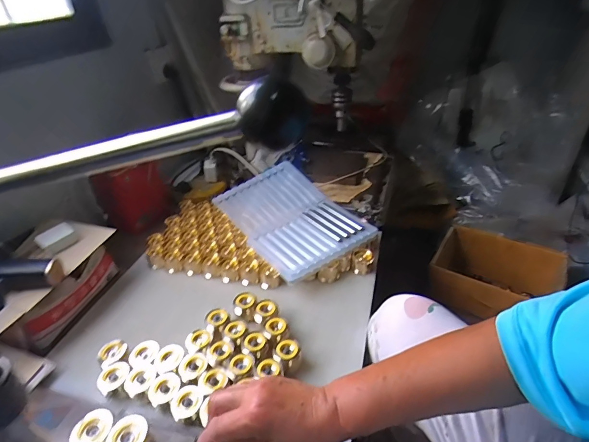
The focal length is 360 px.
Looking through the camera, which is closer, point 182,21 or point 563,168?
point 182,21

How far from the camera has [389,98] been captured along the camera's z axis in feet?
4.13

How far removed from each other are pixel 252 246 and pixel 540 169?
94.7 cm

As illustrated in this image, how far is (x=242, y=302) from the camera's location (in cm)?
62.6

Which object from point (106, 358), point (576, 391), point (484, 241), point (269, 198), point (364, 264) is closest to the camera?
point (576, 391)

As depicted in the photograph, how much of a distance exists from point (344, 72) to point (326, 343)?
589 millimetres

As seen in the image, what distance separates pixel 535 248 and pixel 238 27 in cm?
97.7

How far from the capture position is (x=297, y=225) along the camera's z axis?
30.71 inches

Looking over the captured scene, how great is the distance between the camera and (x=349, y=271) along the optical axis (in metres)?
0.72

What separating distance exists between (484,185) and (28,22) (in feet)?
3.86

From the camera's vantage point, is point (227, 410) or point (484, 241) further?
point (484, 241)

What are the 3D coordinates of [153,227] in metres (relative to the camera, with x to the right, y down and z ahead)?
(-0.345, 0.017, 0.892)

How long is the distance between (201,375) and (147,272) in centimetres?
31.0

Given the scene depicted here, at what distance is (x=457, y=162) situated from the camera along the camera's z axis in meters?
1.15

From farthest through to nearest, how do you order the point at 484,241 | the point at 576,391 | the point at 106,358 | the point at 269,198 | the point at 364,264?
1. the point at 484,241
2. the point at 269,198
3. the point at 364,264
4. the point at 106,358
5. the point at 576,391

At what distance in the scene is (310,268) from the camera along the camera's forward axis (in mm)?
657

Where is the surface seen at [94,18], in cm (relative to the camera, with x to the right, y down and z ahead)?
(-43.2, -43.8, 78.8)

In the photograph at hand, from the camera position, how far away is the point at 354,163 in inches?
42.51

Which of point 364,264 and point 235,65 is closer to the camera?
point 364,264

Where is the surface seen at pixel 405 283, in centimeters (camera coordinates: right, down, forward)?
(39.6, 22.2, 130.2)

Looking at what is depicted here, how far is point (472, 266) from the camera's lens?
1.16 metres

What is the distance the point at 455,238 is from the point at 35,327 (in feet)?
3.68

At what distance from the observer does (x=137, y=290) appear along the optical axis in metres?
0.72
